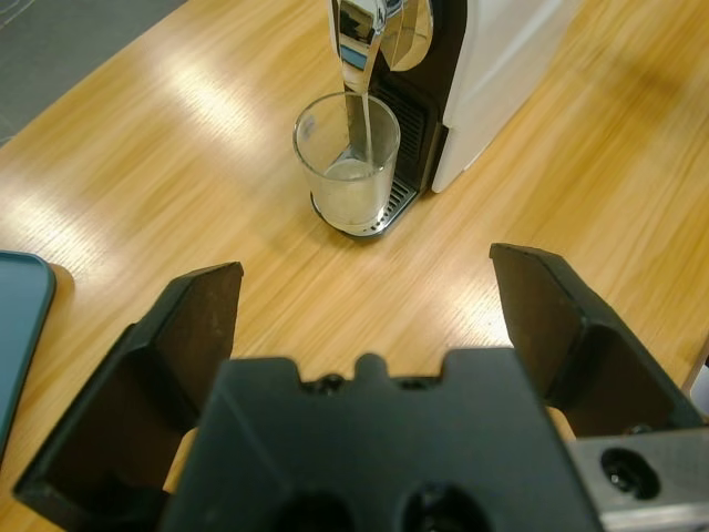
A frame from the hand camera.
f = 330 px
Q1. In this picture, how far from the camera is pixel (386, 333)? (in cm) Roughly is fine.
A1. 29 centimeters

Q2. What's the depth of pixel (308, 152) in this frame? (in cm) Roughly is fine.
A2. 25 centimeters

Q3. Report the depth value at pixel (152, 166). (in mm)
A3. 345 millimeters

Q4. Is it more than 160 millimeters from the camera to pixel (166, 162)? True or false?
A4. True

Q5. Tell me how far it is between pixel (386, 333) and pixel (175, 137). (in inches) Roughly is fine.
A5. 12 inches

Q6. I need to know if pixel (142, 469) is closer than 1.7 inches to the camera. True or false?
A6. False

